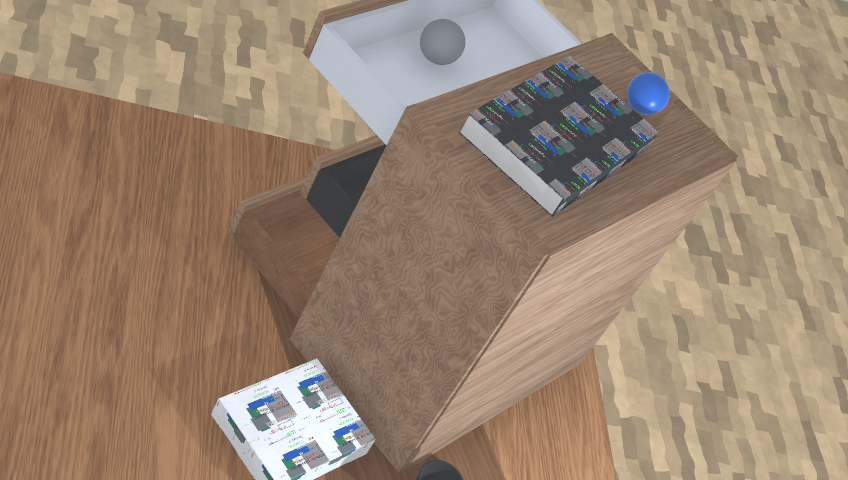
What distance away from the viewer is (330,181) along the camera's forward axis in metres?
1.841

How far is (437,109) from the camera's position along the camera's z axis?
1671 mm

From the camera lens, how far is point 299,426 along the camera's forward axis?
184.0 cm

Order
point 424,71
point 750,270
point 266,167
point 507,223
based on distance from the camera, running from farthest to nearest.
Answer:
1. point 750,270
2. point 266,167
3. point 424,71
4. point 507,223

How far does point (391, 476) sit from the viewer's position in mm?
1893

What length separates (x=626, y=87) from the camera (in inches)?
72.93

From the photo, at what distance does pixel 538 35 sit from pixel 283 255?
0.492 meters

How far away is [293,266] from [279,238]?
0.120 m

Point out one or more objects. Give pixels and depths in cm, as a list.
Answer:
- ball (442, 41): 183.5 cm

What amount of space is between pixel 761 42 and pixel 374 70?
10.697 feet

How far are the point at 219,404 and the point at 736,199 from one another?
103.87 inches

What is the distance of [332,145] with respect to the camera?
11.870 ft

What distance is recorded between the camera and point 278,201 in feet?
6.712

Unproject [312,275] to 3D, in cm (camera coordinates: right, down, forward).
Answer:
(-16.9, 5.4, 205.6)

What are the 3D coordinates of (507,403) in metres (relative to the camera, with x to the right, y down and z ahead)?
(0.125, 0.245, 2.027)

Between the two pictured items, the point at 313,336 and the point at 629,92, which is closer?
the point at 629,92

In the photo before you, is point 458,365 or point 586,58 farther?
point 586,58

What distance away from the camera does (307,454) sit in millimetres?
1815
